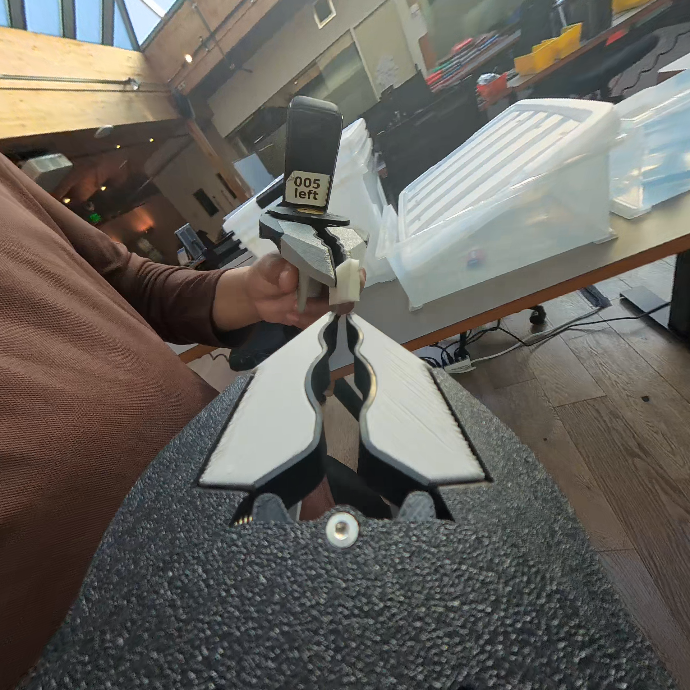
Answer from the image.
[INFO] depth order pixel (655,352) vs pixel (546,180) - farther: pixel (655,352)
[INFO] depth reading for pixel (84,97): 423cm
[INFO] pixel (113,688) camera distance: 4cm
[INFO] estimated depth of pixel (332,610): 4cm
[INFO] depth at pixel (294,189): 27cm
